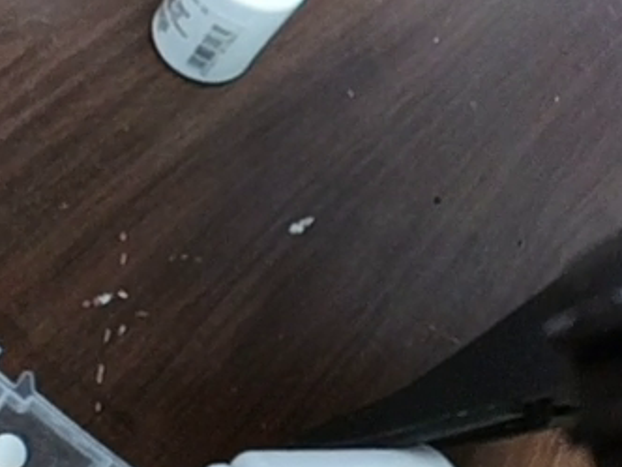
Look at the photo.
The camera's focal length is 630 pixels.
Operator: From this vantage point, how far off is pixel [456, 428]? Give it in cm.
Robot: It's about 10.8 cm away.
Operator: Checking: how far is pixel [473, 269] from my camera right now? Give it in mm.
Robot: About 211 mm from the camera.
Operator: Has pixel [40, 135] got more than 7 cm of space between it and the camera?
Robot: Yes.
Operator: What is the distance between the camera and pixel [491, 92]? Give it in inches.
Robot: I'd estimate 9.9 in.
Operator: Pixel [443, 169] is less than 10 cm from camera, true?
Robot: No.
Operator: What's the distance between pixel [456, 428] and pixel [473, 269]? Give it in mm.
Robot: It's about 110 mm.
